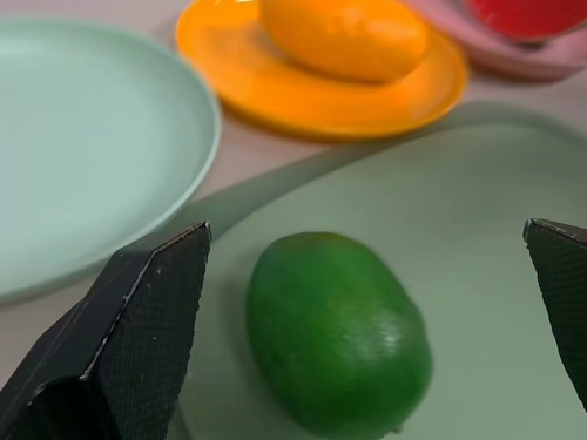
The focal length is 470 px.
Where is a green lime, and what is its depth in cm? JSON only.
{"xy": [337, 334], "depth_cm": 14.0}
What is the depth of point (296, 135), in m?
0.26
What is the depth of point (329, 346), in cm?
13.9
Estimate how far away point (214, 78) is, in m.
0.27
